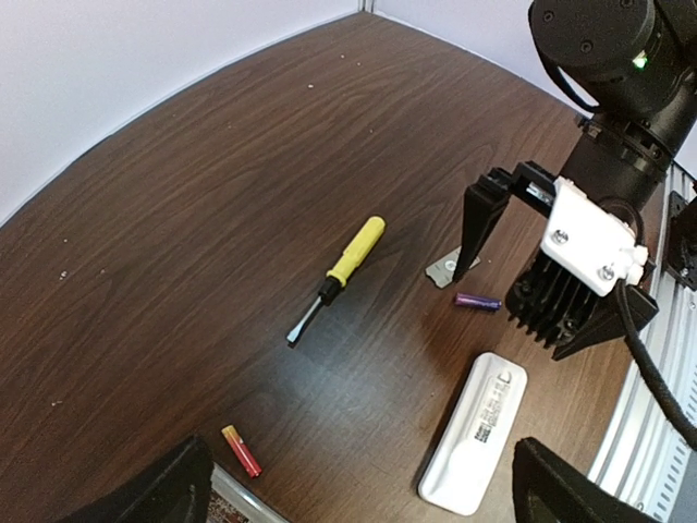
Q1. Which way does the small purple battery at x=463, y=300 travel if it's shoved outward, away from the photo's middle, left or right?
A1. right

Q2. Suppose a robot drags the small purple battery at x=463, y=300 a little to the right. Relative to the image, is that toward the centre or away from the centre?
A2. away from the centre

